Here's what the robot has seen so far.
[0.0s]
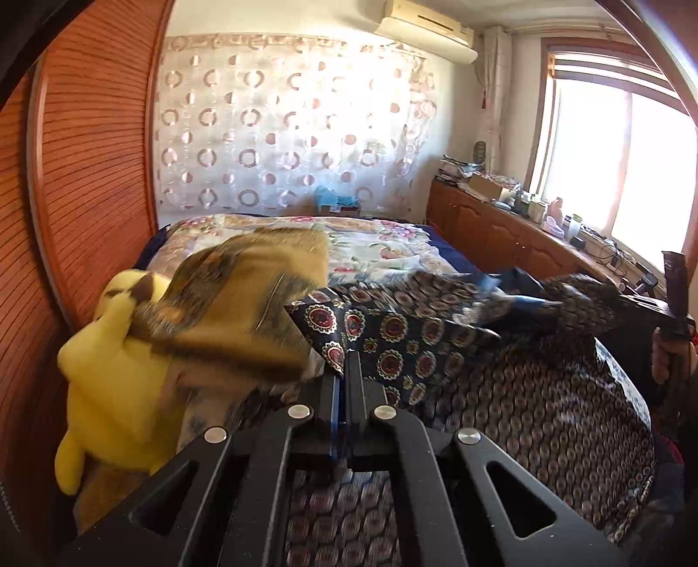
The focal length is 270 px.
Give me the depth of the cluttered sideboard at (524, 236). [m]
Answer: 1.3 metres.
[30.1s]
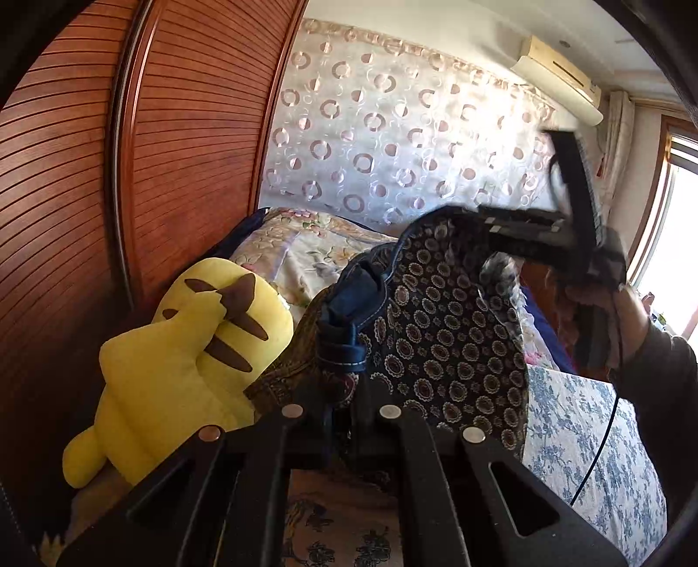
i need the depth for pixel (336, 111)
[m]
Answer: 1.5 metres.
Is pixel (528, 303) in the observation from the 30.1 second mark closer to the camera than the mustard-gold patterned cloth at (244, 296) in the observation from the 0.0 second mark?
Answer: No.
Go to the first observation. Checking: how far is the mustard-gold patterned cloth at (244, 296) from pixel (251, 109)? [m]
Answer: 1.8 metres.
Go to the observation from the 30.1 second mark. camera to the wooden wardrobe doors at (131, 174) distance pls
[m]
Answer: 0.3 metres.
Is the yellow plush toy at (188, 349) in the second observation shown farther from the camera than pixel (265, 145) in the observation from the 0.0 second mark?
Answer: No.
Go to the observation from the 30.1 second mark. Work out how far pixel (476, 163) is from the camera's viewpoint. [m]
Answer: 1.5 metres.
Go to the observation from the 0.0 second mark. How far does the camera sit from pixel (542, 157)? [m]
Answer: 1.4 metres.
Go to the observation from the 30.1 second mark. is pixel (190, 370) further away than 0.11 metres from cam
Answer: Yes.
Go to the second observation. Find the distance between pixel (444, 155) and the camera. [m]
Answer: 1.6 metres.
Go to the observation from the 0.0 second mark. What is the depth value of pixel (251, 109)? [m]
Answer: 1.5 metres.
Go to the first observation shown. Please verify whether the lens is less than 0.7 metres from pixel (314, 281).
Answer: Yes.
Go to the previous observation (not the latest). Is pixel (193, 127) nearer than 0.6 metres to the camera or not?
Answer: No.
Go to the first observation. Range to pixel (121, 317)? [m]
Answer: 0.3 metres.
